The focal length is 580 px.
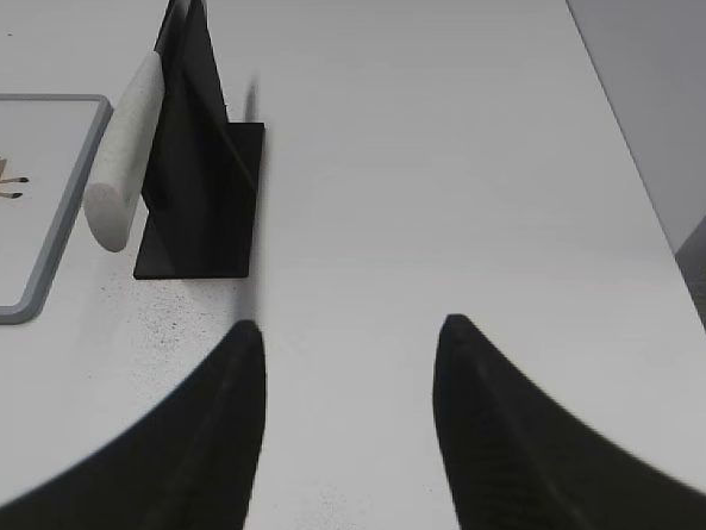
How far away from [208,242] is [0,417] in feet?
0.531

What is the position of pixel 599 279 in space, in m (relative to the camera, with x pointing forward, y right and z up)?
(0.409, 0.172, -0.010)

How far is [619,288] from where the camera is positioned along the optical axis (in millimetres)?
404

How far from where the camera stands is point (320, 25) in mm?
574

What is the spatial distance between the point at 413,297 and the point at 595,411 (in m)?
0.131

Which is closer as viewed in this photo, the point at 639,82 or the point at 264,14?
the point at 639,82

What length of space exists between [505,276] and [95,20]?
0.467 metres

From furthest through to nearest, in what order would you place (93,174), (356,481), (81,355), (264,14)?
(264,14) > (81,355) > (356,481) > (93,174)

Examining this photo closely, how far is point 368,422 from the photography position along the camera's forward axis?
351 millimetres

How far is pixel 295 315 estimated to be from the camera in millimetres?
392

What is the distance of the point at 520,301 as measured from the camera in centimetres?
39.8

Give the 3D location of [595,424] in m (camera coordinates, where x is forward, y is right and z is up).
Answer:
(0.351, 0.144, -0.094)

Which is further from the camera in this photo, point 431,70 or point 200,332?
point 431,70

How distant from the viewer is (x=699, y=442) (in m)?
0.346

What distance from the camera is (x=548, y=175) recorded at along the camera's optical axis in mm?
463

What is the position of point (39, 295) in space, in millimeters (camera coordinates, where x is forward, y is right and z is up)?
(396, -209, -20)

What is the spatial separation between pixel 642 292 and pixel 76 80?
0.496m

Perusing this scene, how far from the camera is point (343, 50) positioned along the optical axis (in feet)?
1.813

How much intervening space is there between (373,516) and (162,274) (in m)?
0.209

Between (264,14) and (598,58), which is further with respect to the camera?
(264,14)

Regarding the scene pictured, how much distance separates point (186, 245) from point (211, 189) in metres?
0.056

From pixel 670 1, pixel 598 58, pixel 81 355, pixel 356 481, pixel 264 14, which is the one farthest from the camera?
pixel 264 14

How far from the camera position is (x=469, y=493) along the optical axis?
9.6cm
